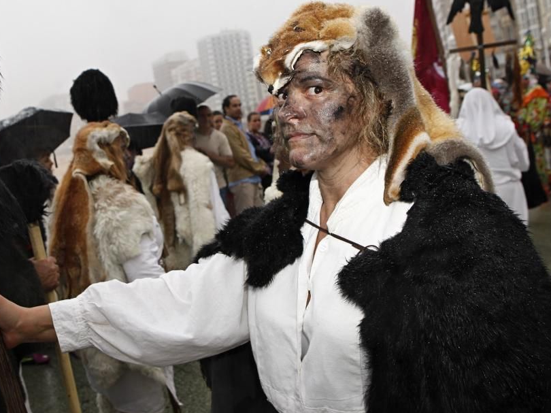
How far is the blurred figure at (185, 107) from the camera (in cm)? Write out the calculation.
Edges: (170, 107), (197, 107)
Actual size ≈ 27.9 cm
Size in the image = 197 - 170 = 27 px
Focal length ≈ 550 px
Depth = focal length × actual size / size in the image = 550 × 27.9 / 27 = 568.3 cm
